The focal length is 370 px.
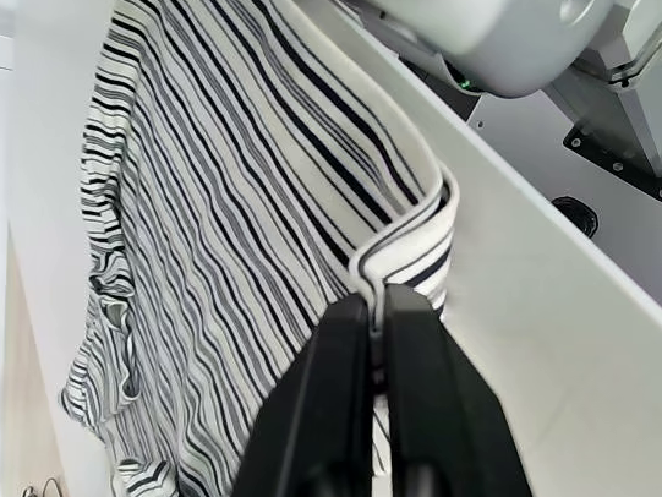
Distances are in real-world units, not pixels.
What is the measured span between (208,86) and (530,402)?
7.28 inches

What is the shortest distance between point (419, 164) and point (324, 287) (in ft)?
0.167

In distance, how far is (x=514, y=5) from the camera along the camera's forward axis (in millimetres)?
134

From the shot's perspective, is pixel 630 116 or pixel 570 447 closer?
pixel 570 447

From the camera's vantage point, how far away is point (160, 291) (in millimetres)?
251

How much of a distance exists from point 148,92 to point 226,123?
10.3 centimetres

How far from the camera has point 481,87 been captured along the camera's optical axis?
17.2cm

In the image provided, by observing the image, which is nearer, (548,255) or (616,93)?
(548,255)

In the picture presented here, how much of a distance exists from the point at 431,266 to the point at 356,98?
56mm

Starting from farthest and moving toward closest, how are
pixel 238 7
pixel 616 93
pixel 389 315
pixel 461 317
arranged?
1. pixel 616 93
2. pixel 238 7
3. pixel 461 317
4. pixel 389 315

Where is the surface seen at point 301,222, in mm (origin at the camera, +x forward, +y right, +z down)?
(135, -10, -9)

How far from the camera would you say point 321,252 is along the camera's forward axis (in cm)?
12.7

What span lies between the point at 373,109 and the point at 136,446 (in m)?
0.319

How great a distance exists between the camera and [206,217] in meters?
0.188

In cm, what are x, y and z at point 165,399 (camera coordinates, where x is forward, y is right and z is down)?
(24.9, -11.1, 10.2)

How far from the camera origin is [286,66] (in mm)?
140

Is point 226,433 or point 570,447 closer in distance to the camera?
point 570,447

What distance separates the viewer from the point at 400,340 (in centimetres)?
6.7

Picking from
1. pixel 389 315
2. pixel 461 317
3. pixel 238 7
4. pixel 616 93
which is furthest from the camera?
pixel 616 93

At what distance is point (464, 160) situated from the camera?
0.363 ft

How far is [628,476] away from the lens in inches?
3.15

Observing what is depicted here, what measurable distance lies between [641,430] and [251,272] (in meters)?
0.137

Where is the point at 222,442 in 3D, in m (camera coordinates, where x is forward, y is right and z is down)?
(0.193, -0.058, 0.104)
